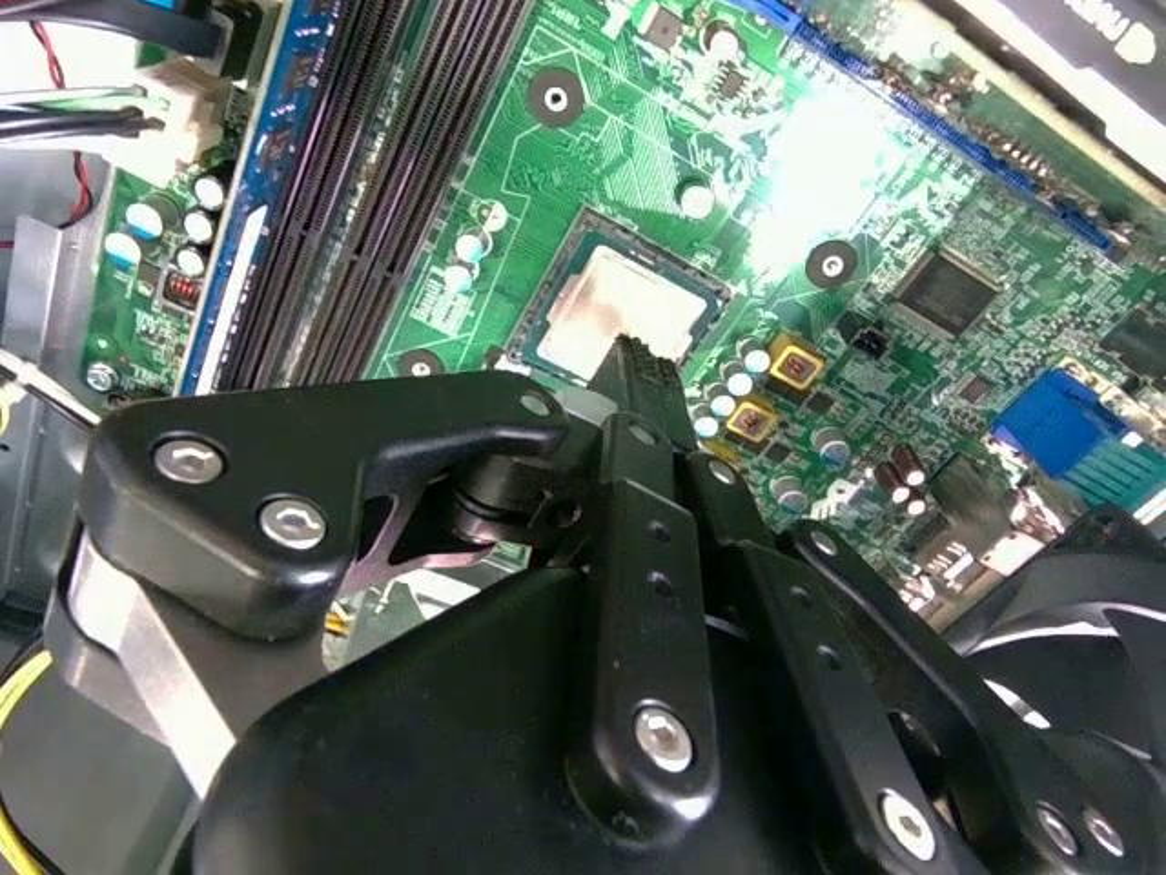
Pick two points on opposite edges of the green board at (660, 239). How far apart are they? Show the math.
True span ≈ 15.4 cm
Opposite edges: (470, 152), (1009, 400)
Span in pixels = sqrt((1009 - 470)^2 + (400 - 152)^2) = 593 px
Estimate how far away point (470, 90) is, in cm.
15.0
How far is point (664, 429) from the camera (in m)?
0.135
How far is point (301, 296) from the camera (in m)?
0.173
